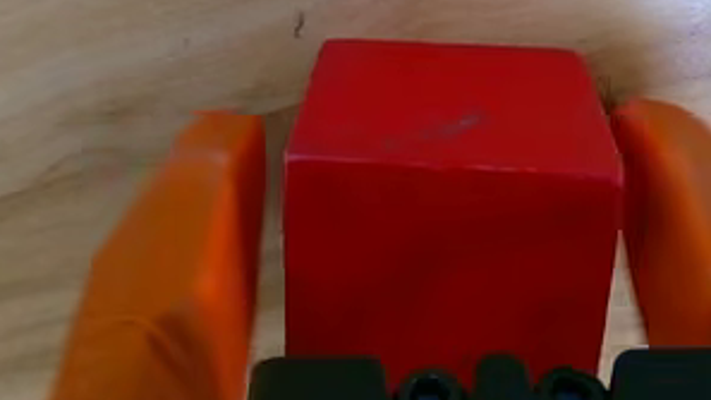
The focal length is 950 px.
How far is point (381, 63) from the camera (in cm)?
13.4
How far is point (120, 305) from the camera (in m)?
0.102
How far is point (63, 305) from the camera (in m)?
0.170
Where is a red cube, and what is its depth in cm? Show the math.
Pixel: (453, 171)
Opposite edges: (286, 213), (618, 213)
Apparent size = 618 - 286 = 332 px
Actual size ~ 3.8 cm
Depth = focal length * actual size / apparent size = 950 * 3.8 / 332 = 10.9 cm
